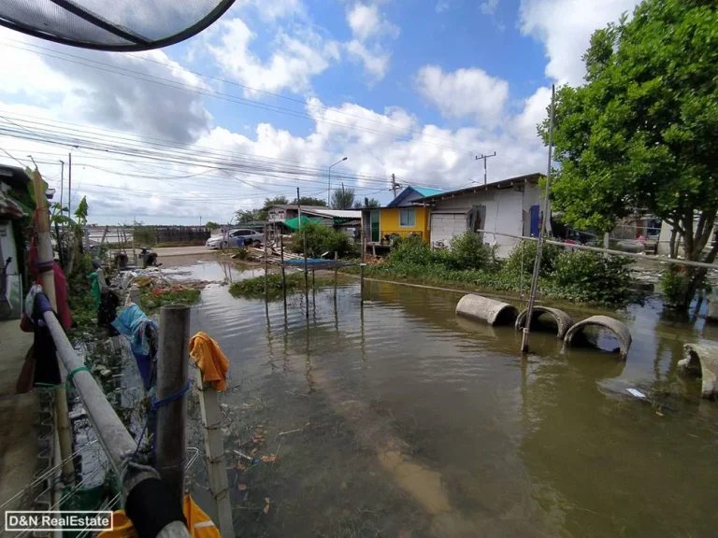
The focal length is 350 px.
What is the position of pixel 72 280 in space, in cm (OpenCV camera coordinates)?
(-934, 38, 1126)

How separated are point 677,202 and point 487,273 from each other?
7353 mm

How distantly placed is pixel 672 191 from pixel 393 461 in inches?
366

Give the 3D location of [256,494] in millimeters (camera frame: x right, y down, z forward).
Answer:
(-1108, 2444, 3736)

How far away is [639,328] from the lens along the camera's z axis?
946 cm

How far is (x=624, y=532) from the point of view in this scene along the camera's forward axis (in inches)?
132

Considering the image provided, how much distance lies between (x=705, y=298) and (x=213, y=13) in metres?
17.3

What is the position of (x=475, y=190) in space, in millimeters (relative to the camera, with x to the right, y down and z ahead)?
(5921, -4019, 17562)

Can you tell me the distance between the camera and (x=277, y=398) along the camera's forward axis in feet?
18.8

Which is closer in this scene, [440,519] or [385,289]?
[440,519]

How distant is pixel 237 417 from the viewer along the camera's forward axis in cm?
516

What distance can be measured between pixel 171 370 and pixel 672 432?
21.3 feet

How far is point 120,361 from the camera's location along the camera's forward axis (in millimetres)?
6816

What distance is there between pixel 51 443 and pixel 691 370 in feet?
32.5

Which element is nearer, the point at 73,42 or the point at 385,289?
the point at 73,42

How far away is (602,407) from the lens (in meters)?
5.56

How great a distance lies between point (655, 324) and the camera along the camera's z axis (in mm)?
9805

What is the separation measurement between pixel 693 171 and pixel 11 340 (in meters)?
14.4

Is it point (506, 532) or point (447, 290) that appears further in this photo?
point (447, 290)

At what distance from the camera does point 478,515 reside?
138 inches

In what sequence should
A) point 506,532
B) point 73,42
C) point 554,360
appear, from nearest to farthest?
1. point 73,42
2. point 506,532
3. point 554,360

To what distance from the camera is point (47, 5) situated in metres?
2.12

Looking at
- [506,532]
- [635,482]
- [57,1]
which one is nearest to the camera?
[57,1]
